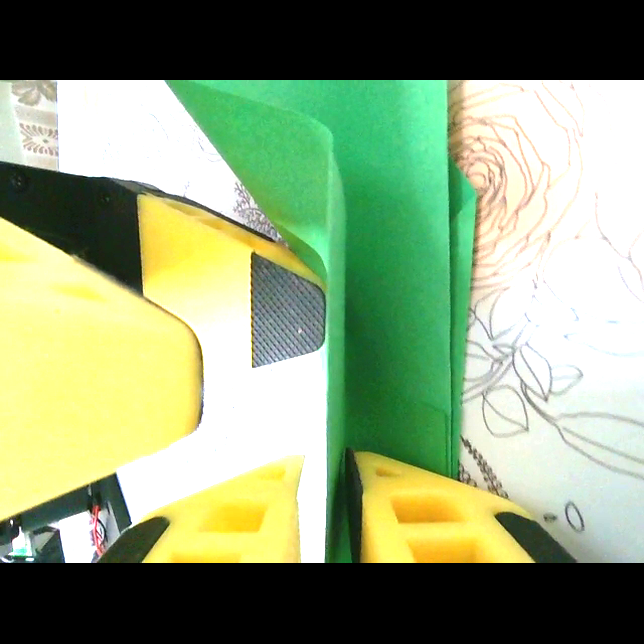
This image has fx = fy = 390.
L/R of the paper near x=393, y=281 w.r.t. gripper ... right
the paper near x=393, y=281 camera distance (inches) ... 3
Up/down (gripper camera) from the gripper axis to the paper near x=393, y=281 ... up
